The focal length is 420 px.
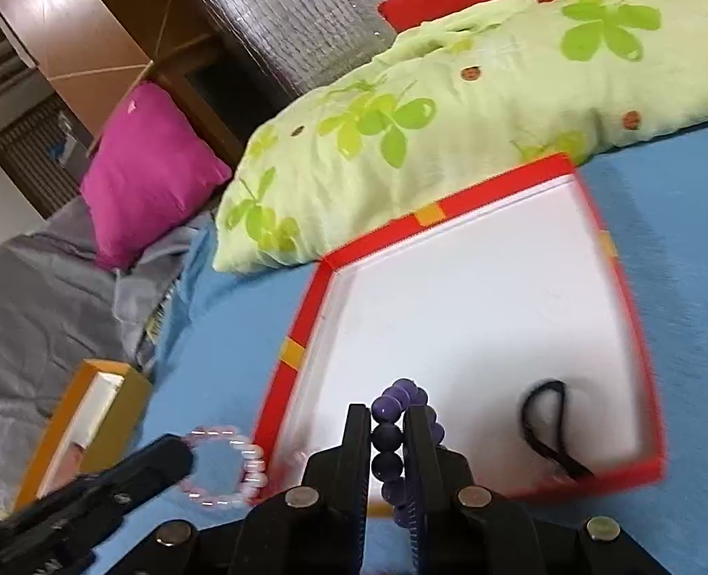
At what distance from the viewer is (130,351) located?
71.3cm

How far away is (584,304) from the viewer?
8.93 inches

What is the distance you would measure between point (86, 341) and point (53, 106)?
443.1 centimetres

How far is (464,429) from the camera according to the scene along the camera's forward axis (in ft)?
0.733

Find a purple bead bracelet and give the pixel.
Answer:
[395,440]

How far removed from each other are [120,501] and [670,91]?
1.449ft

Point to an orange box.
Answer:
(82,426)

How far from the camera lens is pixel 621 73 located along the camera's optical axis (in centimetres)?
25.3

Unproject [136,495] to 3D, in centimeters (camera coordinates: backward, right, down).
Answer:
(-14.1, -9.2, 8.5)

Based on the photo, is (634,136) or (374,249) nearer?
(634,136)

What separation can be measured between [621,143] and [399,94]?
21.4 cm

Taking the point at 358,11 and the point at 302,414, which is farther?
the point at 358,11

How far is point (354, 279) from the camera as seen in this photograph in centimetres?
41.8

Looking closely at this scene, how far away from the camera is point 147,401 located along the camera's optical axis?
0.576m

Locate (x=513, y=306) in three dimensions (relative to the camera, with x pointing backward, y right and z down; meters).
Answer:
(-0.262, 0.106, 0.012)

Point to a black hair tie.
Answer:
(551, 433)

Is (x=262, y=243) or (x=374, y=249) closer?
(x=374, y=249)

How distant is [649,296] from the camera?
20.3 cm

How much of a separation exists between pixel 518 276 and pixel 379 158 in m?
0.194

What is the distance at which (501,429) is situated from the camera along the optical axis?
20.8 centimetres
